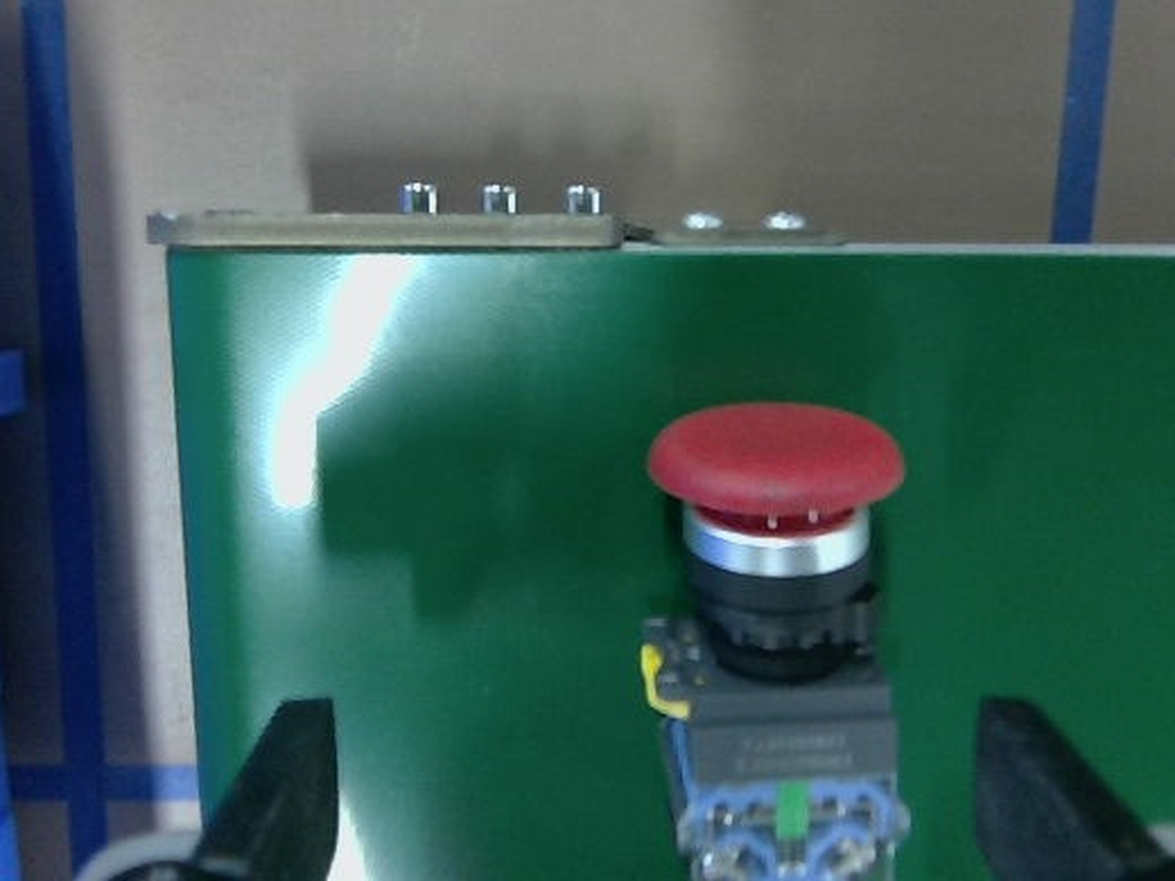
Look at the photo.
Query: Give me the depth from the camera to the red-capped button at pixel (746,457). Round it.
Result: It's 0.18 m away.
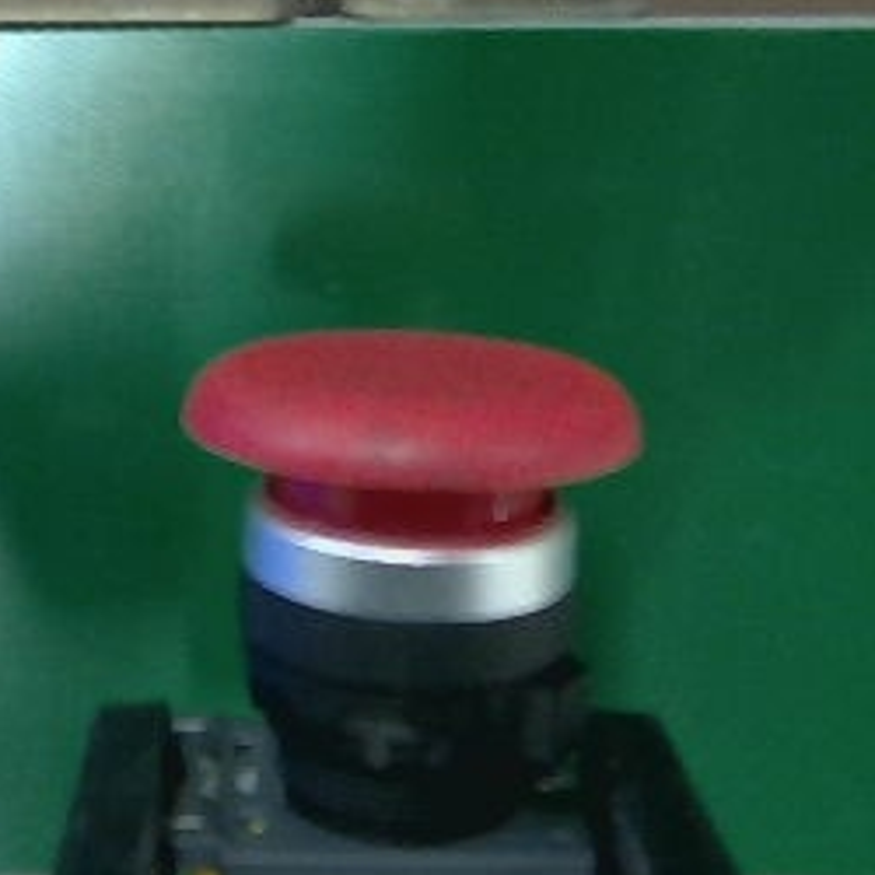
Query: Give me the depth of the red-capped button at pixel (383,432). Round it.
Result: It's 0.14 m away.
